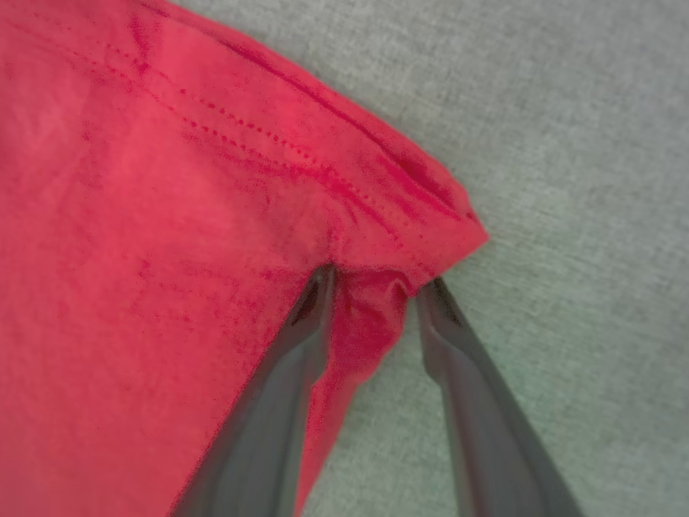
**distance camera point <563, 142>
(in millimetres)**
Looks like 78 mm.

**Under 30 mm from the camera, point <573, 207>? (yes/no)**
no

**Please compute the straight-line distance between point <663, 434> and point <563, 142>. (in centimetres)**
Just about 9.1 cm.

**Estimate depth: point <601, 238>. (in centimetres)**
Estimated at 8.1 cm.

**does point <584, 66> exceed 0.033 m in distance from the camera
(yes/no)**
yes

